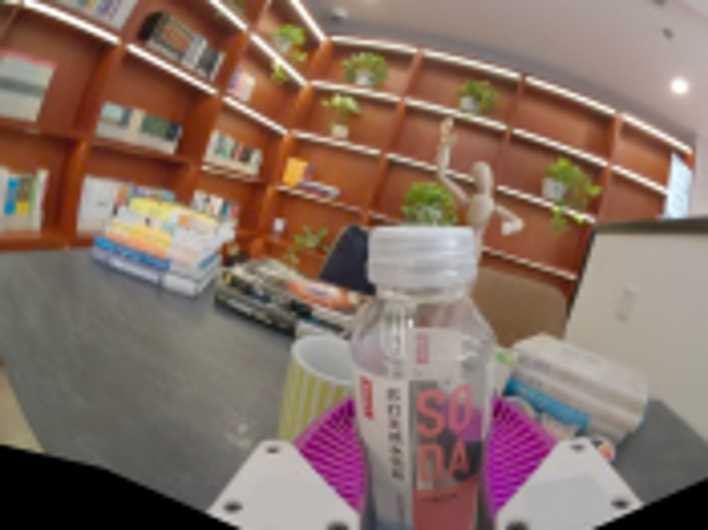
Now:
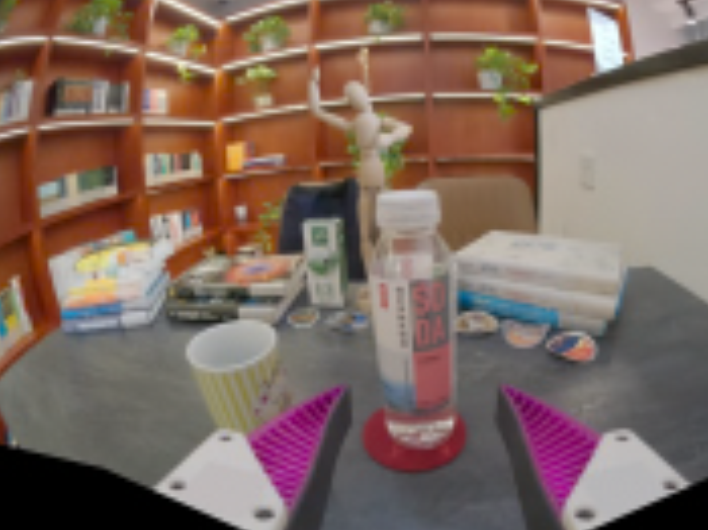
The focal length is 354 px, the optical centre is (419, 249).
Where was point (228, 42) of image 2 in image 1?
[326, 61]
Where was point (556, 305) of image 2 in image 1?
[590, 411]
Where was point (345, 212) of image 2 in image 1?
hidden
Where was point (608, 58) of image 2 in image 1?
[677, 206]
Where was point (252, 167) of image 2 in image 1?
[305, 189]
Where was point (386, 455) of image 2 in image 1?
hidden
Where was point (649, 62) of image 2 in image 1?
out of view
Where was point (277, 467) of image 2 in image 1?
on the gripper
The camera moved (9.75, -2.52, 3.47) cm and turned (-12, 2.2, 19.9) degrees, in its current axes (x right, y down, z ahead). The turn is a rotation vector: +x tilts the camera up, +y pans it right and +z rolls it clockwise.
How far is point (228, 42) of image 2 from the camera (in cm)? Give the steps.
Match in image 1: (326, 61)
Lens distortion: too large to triangulate
Estimated depth ≈ 217.9 cm
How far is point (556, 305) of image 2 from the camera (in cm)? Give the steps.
Match in image 1: (590, 411)
Lens distortion: too large to triangulate
Estimated depth ≈ 41.6 cm
